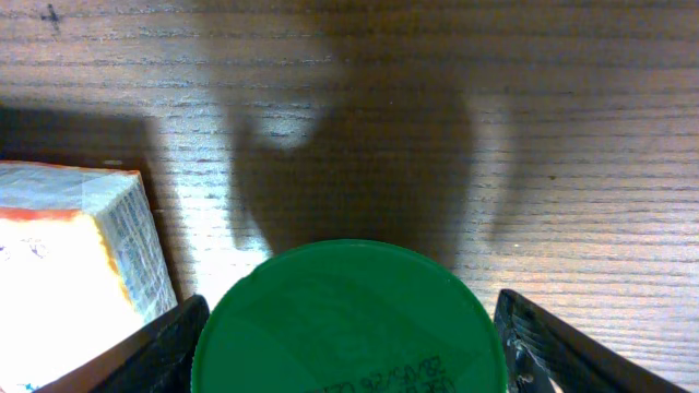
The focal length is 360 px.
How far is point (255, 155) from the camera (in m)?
0.09
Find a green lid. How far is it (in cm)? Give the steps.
Location: (347, 318)
Opposite edges: (211, 316), (487, 316)
Size in the image = 487 - 211 = 276 px
Real size ≈ 6.4 cm
Distance = focal length * real size / size in the image = 360 * 6.4 / 276 = 8.3 cm
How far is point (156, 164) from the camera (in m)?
0.10
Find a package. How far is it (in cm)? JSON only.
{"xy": [85, 285], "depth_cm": 8.3}
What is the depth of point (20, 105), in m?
0.09
